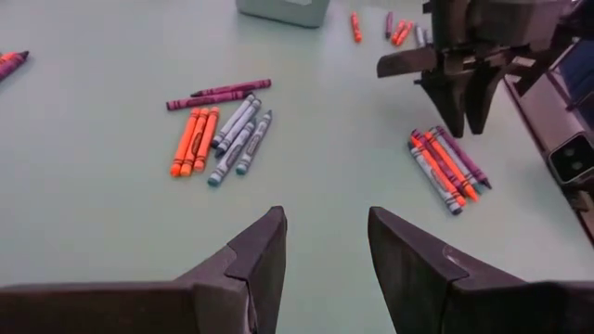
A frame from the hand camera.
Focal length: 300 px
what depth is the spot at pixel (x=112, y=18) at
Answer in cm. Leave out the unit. 40.0
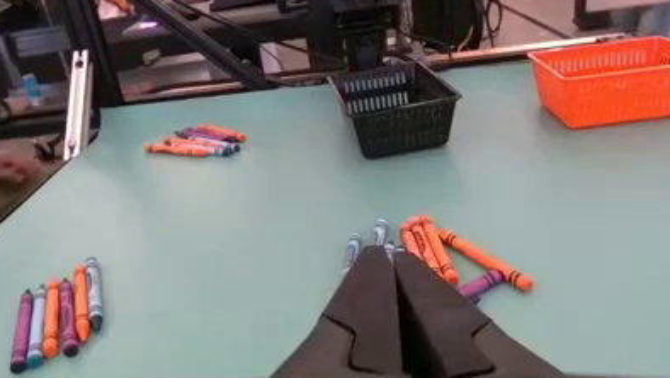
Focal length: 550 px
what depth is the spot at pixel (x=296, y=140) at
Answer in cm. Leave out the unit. 60.6
